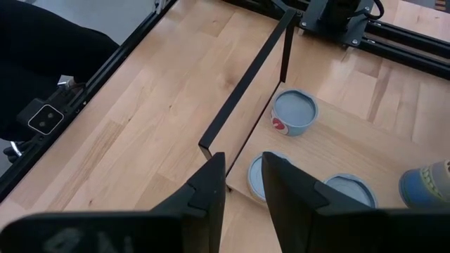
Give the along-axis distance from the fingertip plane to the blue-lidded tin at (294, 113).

22.1 cm

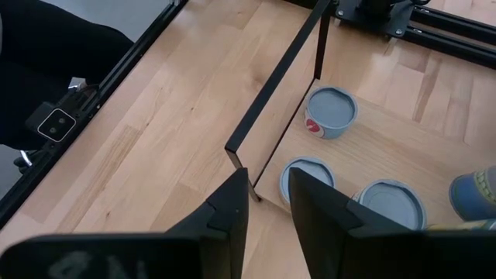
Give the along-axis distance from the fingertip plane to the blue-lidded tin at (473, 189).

14.2 cm

